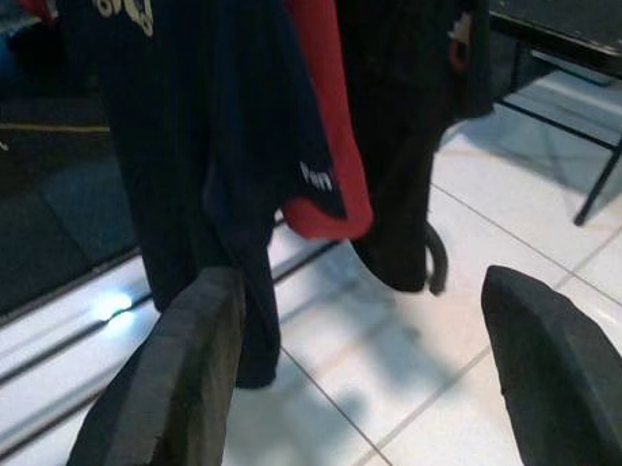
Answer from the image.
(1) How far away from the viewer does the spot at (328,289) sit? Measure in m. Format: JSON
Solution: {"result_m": 1.066}
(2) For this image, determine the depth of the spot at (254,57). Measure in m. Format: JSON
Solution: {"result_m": 0.388}
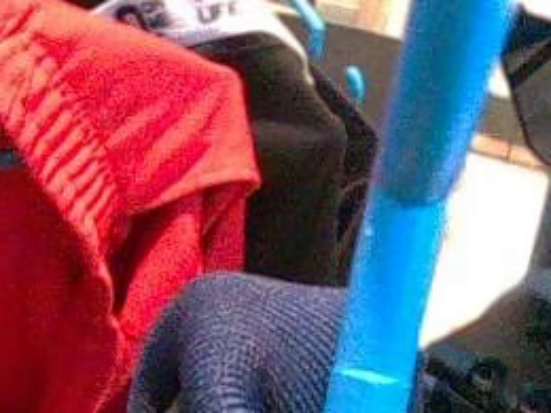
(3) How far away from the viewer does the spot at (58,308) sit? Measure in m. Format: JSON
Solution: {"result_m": 0.360}
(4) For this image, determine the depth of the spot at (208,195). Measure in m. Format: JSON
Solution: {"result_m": 0.362}
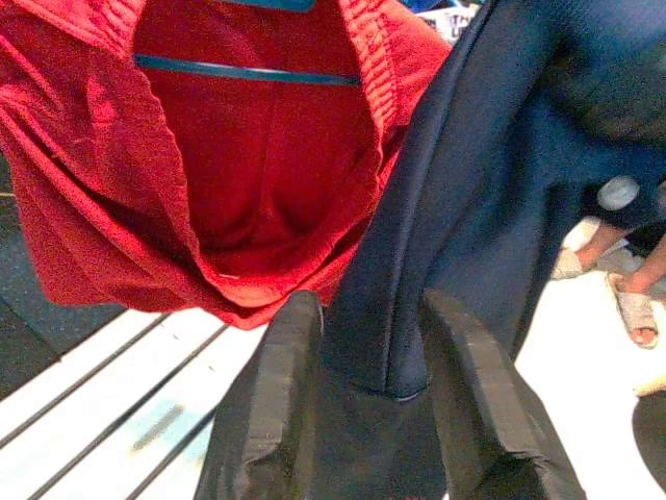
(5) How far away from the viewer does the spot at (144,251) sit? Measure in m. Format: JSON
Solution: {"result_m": 0.345}
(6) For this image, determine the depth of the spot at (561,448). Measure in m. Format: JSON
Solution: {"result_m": 0.060}
